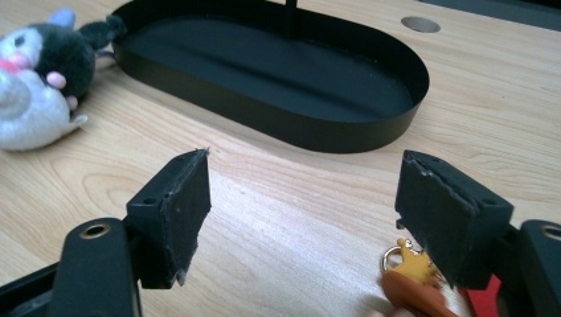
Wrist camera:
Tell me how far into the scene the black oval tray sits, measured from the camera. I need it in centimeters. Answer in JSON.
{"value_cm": 26.2}
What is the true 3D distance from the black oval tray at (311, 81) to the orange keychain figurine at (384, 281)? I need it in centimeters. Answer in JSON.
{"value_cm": 18.2}
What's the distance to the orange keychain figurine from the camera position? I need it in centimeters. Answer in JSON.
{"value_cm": 13.5}
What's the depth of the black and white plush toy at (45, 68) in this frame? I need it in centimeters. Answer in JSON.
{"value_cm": 18.7}
